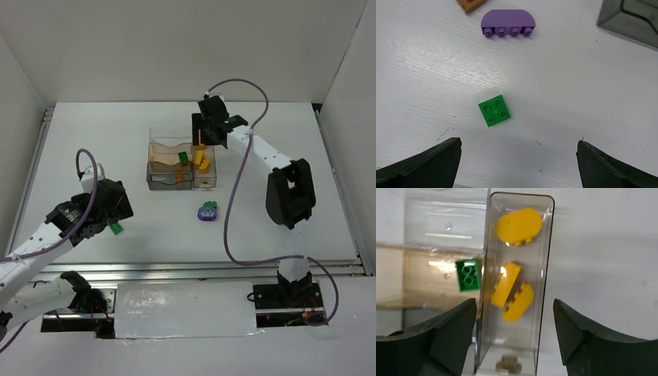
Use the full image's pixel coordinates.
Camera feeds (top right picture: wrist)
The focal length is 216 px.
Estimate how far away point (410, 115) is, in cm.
27.0
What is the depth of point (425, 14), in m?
0.26
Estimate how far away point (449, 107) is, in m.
0.28
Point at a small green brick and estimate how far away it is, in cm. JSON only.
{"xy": [494, 111], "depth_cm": 26.5}
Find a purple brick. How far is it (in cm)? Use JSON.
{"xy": [507, 24], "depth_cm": 24.4}
